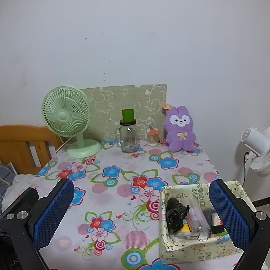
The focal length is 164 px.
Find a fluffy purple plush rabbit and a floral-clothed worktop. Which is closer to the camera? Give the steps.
Fluffy purple plush rabbit: at (179, 129), depth ≈ 70.7 cm
Floral-clothed worktop: at (115, 190), depth ≈ 48.9 cm
Compare the depths: 48.9 < 70.7
Closer: floral-clothed worktop
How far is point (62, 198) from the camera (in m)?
0.089
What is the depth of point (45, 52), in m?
0.689
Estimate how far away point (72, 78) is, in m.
0.747
